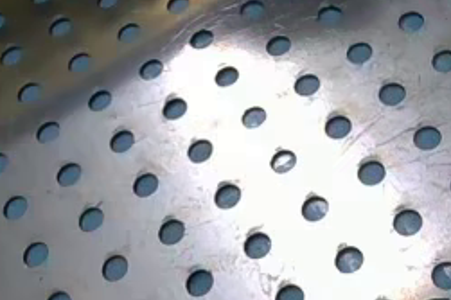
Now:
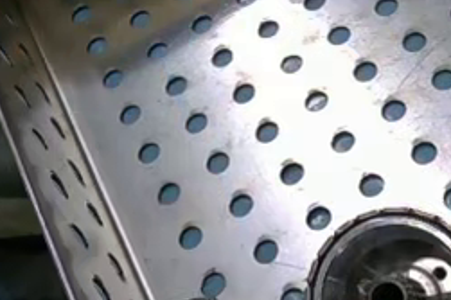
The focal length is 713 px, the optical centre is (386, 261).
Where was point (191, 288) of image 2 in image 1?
out of view
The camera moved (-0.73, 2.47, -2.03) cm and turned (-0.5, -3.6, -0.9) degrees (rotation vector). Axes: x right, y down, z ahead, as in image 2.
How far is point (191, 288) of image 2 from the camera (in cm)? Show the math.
In image 1: out of view, so can't triangulate
Depth by eye ≈ 17.3 cm
